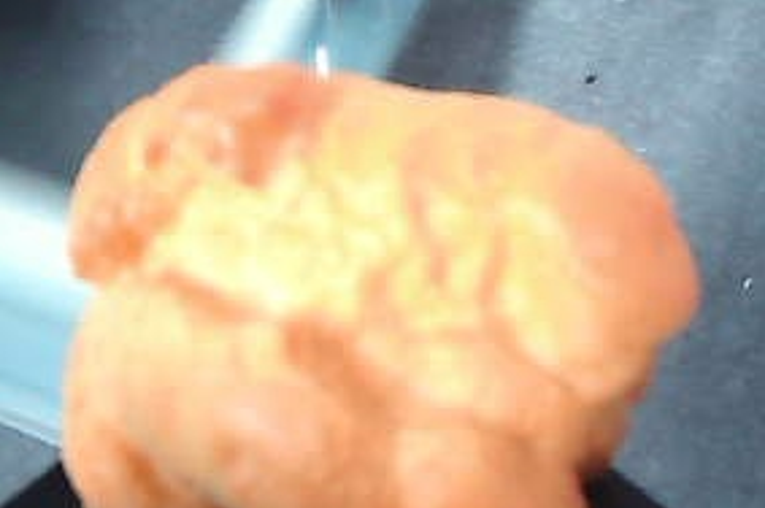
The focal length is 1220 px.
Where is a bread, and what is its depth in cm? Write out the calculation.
Pixel: (368, 336)
Edge pixels: (63, 441), (620, 441)
Apparent size = 620 - 63 = 557 px
Actual size ≈ 4.3 cm
Distance = focal length × actual size / apparent size = 1220 × 4.3 / 557 = 9.4 cm
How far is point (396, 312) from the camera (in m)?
0.089
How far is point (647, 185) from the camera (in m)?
0.097
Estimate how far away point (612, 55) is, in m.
0.295
